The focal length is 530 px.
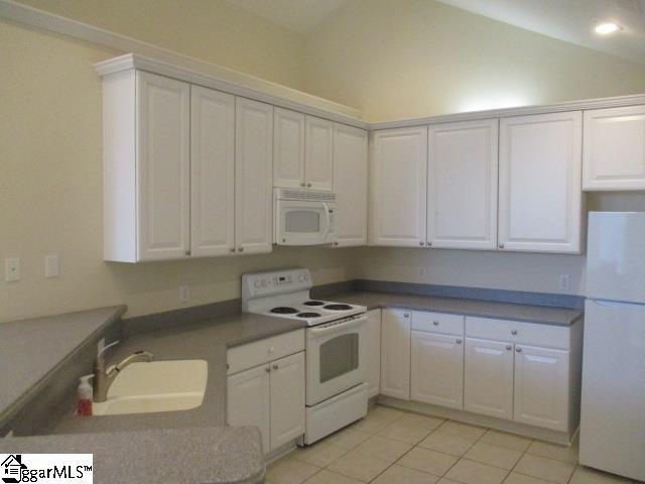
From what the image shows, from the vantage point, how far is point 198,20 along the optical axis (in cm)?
376

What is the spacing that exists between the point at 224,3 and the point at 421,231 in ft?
7.70

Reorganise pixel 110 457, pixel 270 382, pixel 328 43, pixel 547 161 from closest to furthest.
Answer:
pixel 110 457 → pixel 270 382 → pixel 547 161 → pixel 328 43

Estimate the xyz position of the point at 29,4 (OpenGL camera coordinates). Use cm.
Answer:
(-149, 121, -268)

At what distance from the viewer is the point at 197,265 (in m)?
3.46

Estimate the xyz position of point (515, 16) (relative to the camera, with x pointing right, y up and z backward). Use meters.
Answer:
(1.35, 1.58, -3.69)

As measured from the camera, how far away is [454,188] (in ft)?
13.6

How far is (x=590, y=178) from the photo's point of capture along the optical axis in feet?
11.7

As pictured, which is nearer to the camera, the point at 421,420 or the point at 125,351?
the point at 125,351

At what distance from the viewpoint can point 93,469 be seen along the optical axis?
3.22ft

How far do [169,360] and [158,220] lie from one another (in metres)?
0.77

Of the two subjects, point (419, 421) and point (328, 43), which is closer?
point (419, 421)

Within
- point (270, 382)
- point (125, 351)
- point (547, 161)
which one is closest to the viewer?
point (125, 351)

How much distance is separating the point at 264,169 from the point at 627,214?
222 cm

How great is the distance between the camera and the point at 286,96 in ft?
13.9

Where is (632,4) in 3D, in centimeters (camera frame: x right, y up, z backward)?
(133, 102, -225)

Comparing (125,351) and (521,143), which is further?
(521,143)

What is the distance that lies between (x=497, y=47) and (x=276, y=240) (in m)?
2.35

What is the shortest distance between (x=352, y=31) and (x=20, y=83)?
3140mm

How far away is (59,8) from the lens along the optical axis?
111 inches

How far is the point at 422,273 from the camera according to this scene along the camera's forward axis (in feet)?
15.2

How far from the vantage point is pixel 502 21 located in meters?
4.09

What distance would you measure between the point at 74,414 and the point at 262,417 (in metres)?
1.46
